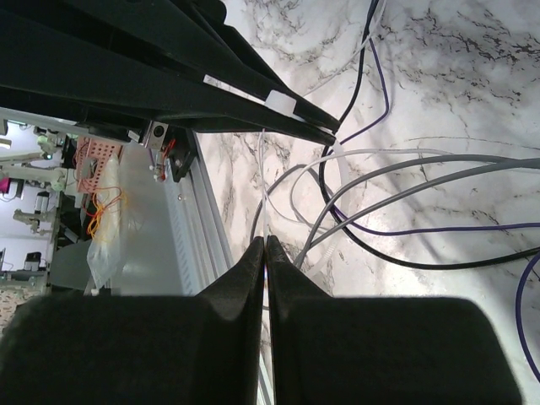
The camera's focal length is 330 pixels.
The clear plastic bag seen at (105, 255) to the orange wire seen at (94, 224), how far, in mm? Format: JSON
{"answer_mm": 168}
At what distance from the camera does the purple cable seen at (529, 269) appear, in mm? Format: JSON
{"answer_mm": 139}
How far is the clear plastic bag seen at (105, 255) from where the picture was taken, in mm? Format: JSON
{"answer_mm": 711}
